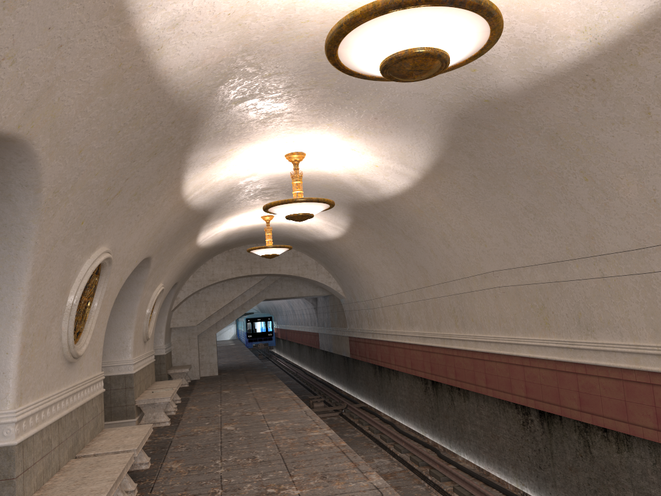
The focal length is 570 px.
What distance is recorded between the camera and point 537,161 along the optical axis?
19.2ft

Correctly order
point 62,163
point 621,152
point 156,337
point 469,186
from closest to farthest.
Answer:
point 62,163 < point 621,152 < point 469,186 < point 156,337

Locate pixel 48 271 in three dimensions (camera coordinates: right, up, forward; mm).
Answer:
(-2281, -190, 4624)

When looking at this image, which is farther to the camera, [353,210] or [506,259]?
[353,210]

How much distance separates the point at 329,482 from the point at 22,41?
5.02 metres

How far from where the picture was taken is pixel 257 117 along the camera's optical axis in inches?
243

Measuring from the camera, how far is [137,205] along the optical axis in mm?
6272

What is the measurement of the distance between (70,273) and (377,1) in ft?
12.6

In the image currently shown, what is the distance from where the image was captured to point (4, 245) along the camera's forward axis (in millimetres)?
4089

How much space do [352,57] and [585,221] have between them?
145 inches

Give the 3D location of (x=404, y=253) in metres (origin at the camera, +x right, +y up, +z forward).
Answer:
(1.42, -0.11, 11.00)

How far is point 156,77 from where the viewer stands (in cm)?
407

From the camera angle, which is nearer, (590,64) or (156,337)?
(590,64)

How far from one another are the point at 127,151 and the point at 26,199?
1.14 m

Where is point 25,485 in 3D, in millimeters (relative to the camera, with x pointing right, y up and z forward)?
(-2364, -1838, 4436)

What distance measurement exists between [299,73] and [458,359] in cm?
639

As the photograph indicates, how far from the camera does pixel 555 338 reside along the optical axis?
7.04 meters

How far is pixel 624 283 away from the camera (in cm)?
568

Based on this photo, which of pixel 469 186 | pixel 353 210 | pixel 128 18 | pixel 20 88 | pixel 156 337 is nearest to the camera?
pixel 20 88

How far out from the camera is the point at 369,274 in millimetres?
13984

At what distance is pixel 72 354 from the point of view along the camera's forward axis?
18.9 feet

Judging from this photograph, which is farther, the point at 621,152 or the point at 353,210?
the point at 353,210

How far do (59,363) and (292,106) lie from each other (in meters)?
3.48
